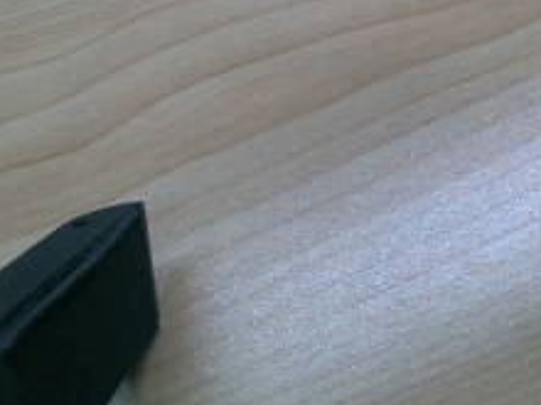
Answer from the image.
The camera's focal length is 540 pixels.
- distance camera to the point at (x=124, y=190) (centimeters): 11.7
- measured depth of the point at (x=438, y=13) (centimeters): 12.5
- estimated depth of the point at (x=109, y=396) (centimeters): 7.8
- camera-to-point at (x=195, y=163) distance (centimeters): 11.7
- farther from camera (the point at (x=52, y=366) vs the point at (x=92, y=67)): point at (x=92, y=67)
